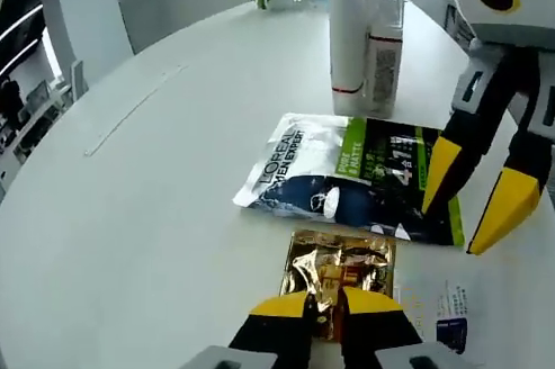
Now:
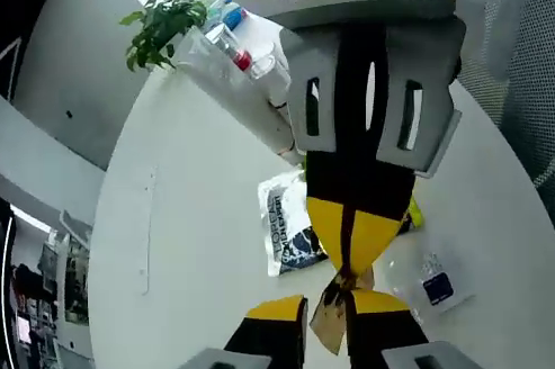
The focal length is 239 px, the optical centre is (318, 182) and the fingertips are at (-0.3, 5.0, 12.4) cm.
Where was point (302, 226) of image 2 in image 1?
[311, 170]
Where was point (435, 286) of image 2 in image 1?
[449, 331]
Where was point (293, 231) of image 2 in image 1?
[297, 170]
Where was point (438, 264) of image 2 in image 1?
[463, 306]
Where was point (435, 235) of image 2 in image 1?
[470, 268]
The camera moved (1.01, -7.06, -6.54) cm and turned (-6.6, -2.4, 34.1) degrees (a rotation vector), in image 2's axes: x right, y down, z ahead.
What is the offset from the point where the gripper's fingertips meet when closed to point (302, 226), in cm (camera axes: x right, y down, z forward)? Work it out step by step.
In image 1: (311, 170)
Lens distortion: small
Corrected for the turn = (311, 170) rotated by (6.6, 2.4, -34.1) degrees = (307, 147)
Parallax in y = 147 - 226 = -79 px
Pixels from centre = 147 - 182 = -35 px
Depth = (focal length × move down - pixels from centre × move ahead) / parallax = (239 × (-7.06) - (-35) × (-6.54)) / (-79) = (-1687.34 - 228.9) / (-79) = -1916.24 / (-79) = 24.3 cm
Right of the camera = (x - centre x) × depth / focal length = (302 - 318) × 24.3 / 239 = -1.6 cm
Down from the camera = (y - centre y) × depth / focal length = (226 - 182) × 24.3 / 239 = 4.5 cm
From the fingertips = (right, down, depth) - fingertips = (-1.6, 4.5, 24.3) - (-0.3, 5.0, 12.4) = (-1.3, -0.5, 11.9) cm
Between the fingers? no
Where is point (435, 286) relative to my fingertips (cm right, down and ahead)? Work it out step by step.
In image 1: (449, 331)
Lens distortion: too large to triangulate
Depth by eye ≈ 16.8 cm
Right of the camera ≈ 9.8 cm
Down from the camera ≈ 8.7 cm
From the fingertips = (right, down, depth) - fingertips = (9.8, 8.7, 16.8) - (-0.3, 5.0, 12.4) = (10.1, 3.7, 4.4) cm
Between the fingers? no
